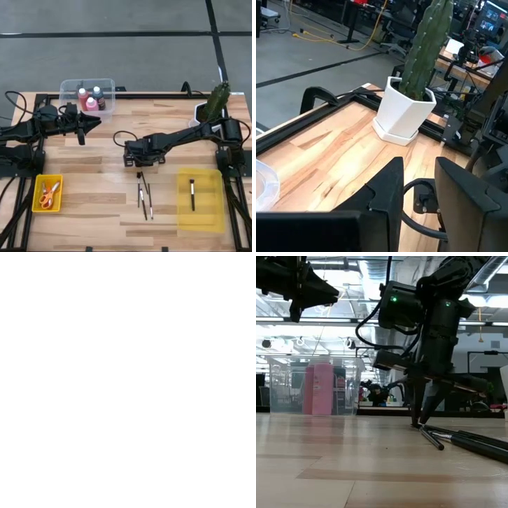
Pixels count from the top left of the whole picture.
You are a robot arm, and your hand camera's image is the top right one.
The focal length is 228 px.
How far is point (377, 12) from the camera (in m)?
4.272
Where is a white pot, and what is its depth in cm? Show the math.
Location: (404, 112)
Edge pixels: (380, 104), (424, 120)
Span in pixels = √((424 − 380)² + (120 − 104)²) = 47 px
Actual span ≈ 11.8 cm
Distance = focal length × actual span / span in pixels = 228 × 11.8 / 47 = 57.2 cm
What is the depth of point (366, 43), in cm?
503.2
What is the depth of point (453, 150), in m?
0.679
